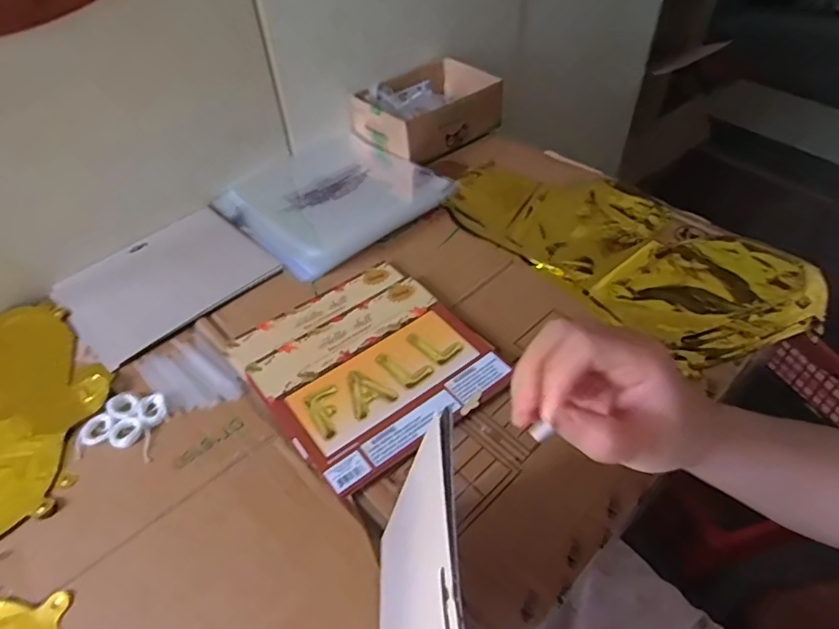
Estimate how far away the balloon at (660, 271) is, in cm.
63.3
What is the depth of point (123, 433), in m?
0.469
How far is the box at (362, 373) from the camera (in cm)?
50.5
